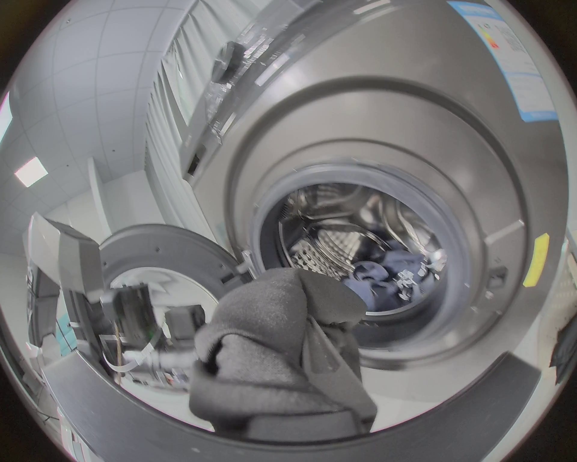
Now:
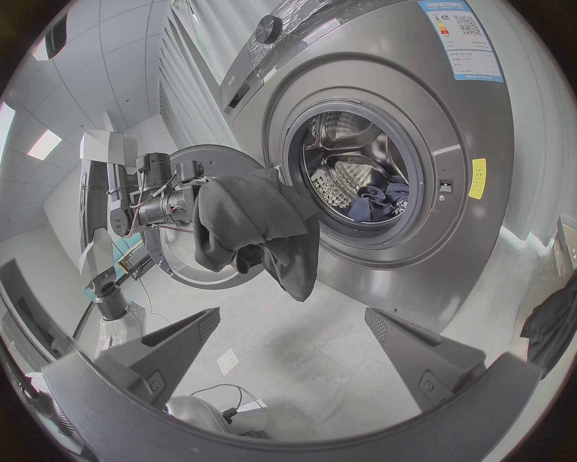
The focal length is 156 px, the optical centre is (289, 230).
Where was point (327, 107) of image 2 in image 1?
[315, 176]
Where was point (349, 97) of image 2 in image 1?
[350, 156]
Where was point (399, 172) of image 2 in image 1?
[395, 236]
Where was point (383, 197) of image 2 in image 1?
[384, 274]
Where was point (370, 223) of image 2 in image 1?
[376, 314]
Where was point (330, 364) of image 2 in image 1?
out of view
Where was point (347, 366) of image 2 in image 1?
out of view
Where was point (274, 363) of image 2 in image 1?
out of view
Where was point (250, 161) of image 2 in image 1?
[210, 247]
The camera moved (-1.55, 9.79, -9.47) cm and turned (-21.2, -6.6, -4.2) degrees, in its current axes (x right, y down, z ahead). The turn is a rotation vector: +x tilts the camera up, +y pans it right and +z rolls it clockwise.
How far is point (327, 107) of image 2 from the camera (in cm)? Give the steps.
Same point in image 1: (315, 176)
Lens distortion: too large to triangulate
Depth: about 21.5 cm
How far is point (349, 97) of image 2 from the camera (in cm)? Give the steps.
Same point in image 1: (350, 156)
Lens distortion: too large to triangulate
Depth: about 18.5 cm
